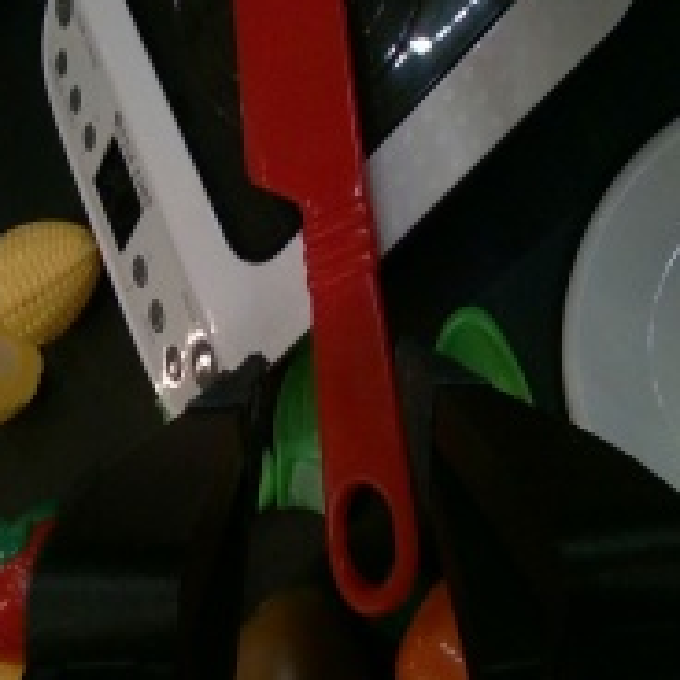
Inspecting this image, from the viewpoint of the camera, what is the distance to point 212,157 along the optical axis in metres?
0.192

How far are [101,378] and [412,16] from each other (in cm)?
17.1

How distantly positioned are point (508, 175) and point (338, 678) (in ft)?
0.402

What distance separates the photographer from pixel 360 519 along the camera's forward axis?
0.161 meters

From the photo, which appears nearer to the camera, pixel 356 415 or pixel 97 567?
pixel 97 567

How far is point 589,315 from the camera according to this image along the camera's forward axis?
16.7 centimetres

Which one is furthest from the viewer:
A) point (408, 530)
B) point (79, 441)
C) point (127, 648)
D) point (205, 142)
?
point (79, 441)

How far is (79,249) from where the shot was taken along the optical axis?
9.14 inches

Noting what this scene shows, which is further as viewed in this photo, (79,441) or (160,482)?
(79,441)

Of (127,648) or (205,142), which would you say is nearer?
(127,648)

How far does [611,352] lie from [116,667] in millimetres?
144

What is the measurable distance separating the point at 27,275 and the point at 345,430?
5.94 inches

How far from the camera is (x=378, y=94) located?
16.9 cm

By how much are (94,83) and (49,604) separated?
186 millimetres

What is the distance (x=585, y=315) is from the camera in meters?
0.168

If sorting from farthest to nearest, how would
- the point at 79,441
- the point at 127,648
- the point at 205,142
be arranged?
the point at 79,441, the point at 205,142, the point at 127,648

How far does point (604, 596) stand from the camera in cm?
7.4

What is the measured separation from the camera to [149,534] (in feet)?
0.248

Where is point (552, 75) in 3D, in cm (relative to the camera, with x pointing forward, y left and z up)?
(15.1, -5.5, 5.1)

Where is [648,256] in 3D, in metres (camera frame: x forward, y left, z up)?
(0.164, -0.085, 0.017)

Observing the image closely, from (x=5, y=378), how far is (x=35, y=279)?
4.3cm

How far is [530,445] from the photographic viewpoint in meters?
0.093

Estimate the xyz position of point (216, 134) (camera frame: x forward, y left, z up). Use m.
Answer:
(0.191, 0.042, 0.052)
